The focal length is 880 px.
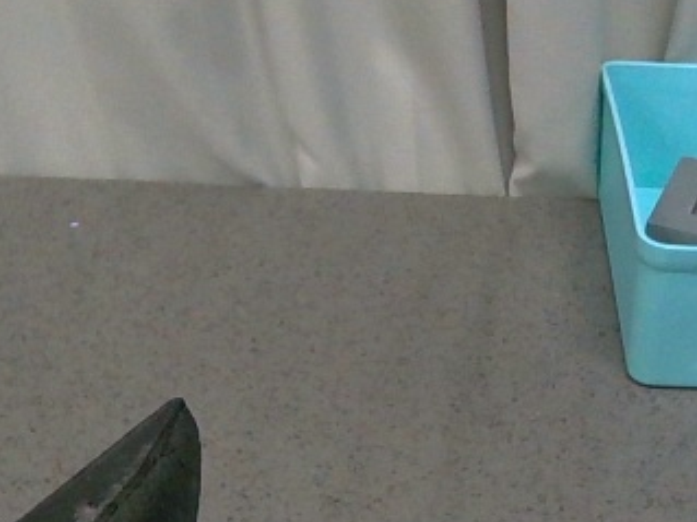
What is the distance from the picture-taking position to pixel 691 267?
41.4cm

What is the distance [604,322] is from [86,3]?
1.347 ft

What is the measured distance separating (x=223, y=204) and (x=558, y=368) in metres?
0.295

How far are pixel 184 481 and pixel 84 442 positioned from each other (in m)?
0.398

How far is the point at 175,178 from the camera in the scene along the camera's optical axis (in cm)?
69.8

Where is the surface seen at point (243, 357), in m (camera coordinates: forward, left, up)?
(0.520, 0.059, -0.056)

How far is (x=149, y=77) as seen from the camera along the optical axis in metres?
0.648

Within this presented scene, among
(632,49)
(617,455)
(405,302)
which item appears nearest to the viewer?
(617,455)

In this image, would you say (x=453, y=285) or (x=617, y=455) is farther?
(x=453, y=285)

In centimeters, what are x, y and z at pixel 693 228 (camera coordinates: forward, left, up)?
(45.9, -18.9, 1.8)

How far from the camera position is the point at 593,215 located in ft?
2.058

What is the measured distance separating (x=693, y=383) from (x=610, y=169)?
0.506 feet

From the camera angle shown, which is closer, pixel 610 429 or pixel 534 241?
pixel 610 429

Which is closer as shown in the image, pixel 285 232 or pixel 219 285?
pixel 219 285

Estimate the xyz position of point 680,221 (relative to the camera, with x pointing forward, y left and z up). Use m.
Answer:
(0.465, -0.184, 0.022)

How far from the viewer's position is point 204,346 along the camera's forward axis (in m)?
0.530

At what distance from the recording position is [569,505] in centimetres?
40.9

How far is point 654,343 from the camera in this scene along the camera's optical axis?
45.1 cm

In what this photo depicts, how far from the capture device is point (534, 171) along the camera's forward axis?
2.069ft

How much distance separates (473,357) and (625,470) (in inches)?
4.57

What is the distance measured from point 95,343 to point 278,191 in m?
0.202

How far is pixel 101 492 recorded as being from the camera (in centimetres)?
8.4

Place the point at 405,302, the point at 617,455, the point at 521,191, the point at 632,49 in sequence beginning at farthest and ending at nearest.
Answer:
the point at 521,191, the point at 632,49, the point at 405,302, the point at 617,455
